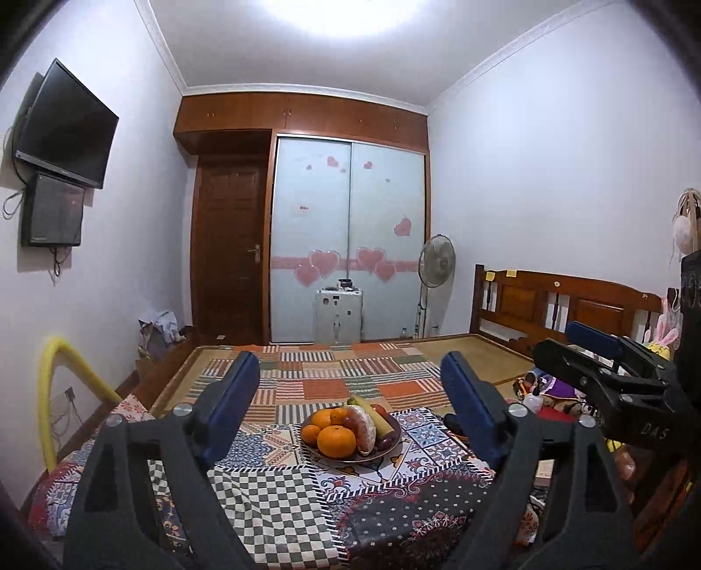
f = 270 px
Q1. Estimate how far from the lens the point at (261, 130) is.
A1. The camera is 2.073 m from the point at (261, 130).

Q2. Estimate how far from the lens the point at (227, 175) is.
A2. The camera is 2.617 m from the point at (227, 175).

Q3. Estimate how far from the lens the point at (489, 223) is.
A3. The camera is 1.739 m from the point at (489, 223).

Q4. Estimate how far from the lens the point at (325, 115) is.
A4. The camera is 2.194 m from the point at (325, 115).

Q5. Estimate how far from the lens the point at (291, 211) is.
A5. The camera is 2.281 m from the point at (291, 211).

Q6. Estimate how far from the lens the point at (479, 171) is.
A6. The camera is 1.778 m from the point at (479, 171).

